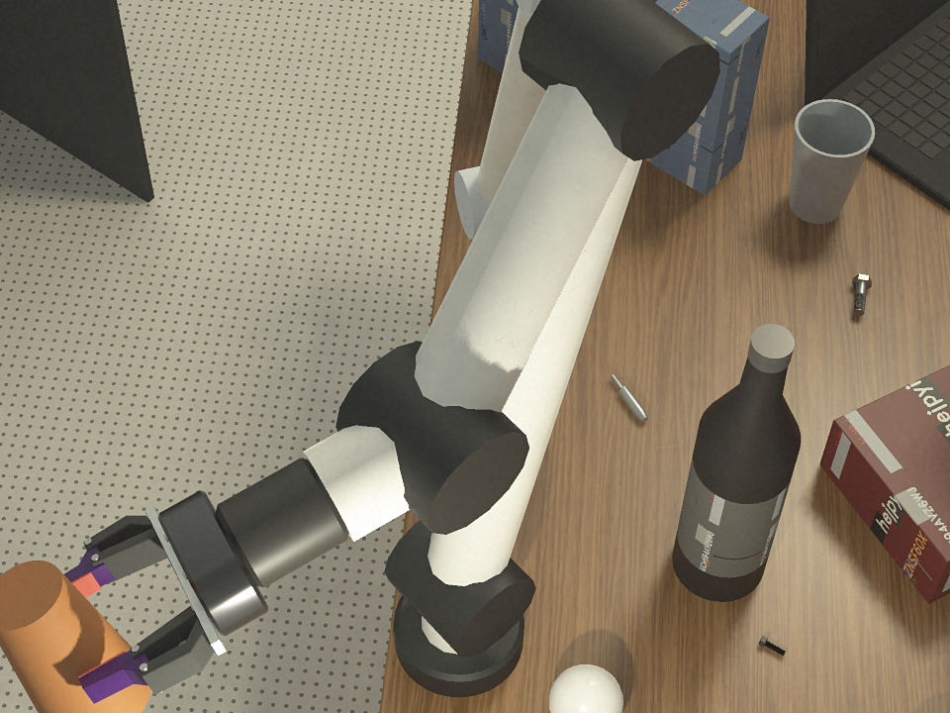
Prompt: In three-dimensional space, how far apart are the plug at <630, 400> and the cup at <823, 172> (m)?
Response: About 0.28 m

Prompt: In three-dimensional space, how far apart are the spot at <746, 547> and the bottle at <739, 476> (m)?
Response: About 0.10 m

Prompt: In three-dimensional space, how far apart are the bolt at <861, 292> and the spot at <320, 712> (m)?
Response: About 0.97 m

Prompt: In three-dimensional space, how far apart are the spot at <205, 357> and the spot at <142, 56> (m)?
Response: About 0.63 m

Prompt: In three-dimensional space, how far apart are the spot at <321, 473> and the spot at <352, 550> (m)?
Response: About 1.39 m

